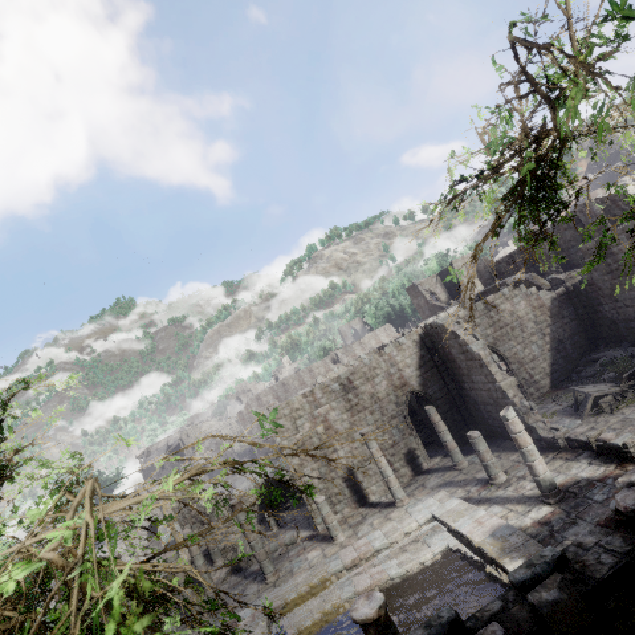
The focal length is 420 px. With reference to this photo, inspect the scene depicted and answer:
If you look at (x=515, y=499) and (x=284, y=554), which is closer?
(x=515, y=499)

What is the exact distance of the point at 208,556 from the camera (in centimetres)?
2696

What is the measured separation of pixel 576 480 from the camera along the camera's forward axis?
14743 millimetres

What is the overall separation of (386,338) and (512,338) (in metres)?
48.1

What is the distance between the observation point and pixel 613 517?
4.88 metres

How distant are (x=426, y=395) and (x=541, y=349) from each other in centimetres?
782

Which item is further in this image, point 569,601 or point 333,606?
point 333,606

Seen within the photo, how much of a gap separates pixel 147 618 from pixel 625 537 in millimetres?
5514

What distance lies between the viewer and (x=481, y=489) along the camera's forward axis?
58.0 feet

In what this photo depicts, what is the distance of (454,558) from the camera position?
47.3ft

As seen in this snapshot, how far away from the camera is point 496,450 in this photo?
21.0 metres

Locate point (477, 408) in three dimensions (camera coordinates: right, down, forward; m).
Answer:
(8.55, 4.93, 22.68)

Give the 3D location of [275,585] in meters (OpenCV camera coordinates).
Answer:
(-1.89, 11.88, 18.56)

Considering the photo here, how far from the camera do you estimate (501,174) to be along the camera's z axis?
3227 mm

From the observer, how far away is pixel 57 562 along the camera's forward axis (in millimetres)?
1299

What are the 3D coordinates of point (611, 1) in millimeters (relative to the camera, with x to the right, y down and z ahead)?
(1027, -1099, 1512)

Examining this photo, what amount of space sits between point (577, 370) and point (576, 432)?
7.34 metres

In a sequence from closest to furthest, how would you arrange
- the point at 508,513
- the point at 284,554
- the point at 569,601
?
the point at 569,601, the point at 508,513, the point at 284,554

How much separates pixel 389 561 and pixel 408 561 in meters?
1.00

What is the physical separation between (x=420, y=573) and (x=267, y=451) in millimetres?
56190

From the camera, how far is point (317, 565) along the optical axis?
57.7 feet

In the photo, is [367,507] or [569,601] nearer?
[569,601]

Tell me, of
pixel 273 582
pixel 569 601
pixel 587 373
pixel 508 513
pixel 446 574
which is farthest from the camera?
pixel 587 373
